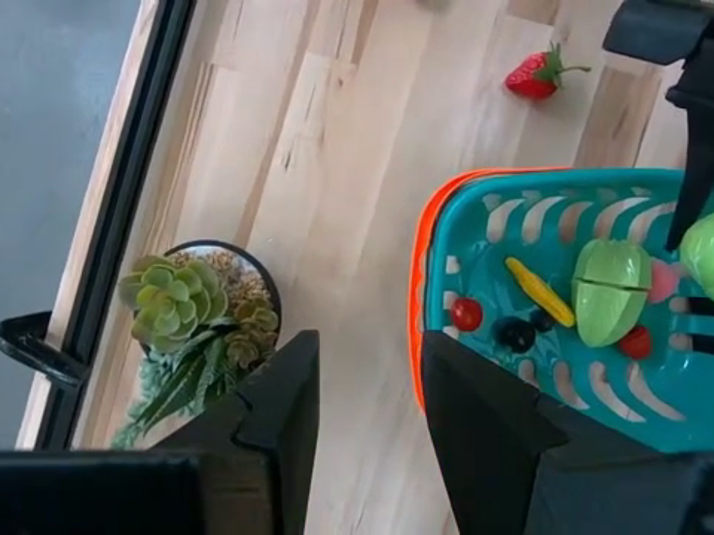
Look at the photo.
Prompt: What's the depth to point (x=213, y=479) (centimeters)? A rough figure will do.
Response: I'd estimate 4 centimeters.

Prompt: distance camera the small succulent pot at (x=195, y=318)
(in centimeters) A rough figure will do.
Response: The small succulent pot at (x=195, y=318) sits about 30 centimeters away.

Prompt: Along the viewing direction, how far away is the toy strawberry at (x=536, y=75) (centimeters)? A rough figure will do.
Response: The toy strawberry at (x=536, y=75) sits about 35 centimeters away.

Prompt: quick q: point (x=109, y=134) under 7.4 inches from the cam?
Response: No

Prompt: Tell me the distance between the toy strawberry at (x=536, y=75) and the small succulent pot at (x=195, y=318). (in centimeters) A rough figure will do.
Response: About 29 centimeters.

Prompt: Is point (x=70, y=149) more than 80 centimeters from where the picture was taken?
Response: Yes

